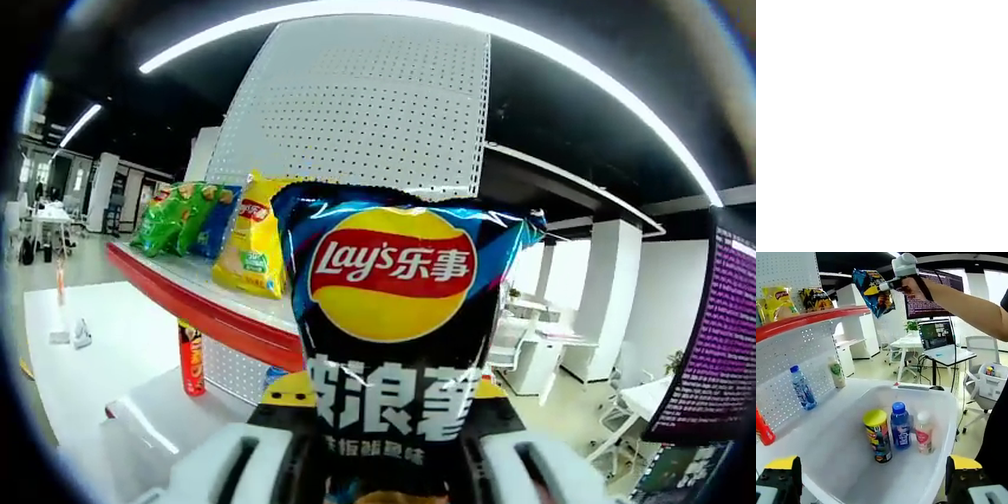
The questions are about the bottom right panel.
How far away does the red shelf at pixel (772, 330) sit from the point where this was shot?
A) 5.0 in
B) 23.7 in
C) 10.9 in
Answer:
C) 10.9 in
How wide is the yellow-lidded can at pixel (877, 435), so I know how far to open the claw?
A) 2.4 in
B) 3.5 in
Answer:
A) 2.4 in
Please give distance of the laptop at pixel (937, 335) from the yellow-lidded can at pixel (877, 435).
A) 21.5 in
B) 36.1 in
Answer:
B) 36.1 in
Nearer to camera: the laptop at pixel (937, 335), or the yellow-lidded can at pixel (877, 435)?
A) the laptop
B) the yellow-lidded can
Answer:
B) the yellow-lidded can
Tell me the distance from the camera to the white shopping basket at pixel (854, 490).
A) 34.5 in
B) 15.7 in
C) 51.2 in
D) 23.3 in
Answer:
B) 15.7 in
